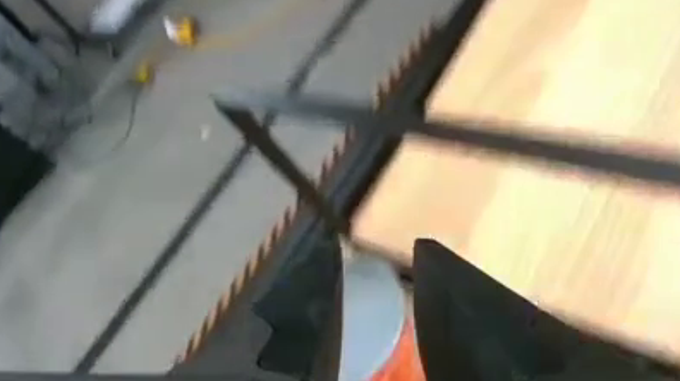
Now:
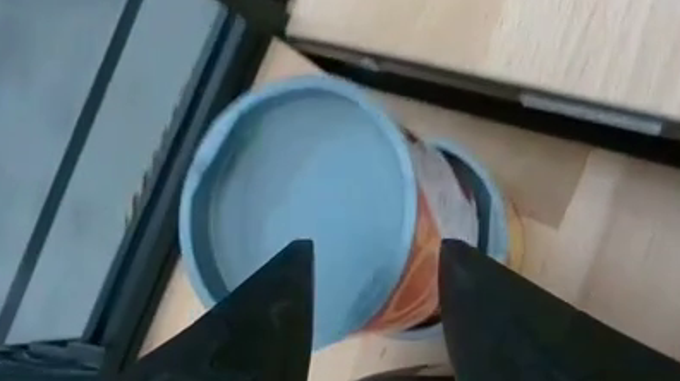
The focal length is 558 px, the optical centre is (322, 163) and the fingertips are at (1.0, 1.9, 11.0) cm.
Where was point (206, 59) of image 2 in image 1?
[276, 245]
